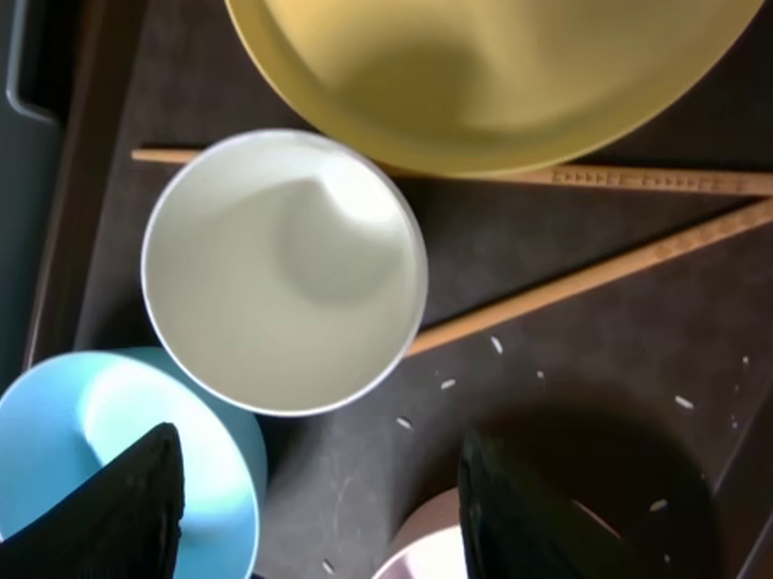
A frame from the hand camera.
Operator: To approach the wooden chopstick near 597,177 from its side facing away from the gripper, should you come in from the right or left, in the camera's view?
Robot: right
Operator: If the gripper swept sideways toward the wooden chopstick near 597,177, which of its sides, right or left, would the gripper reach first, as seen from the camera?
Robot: left
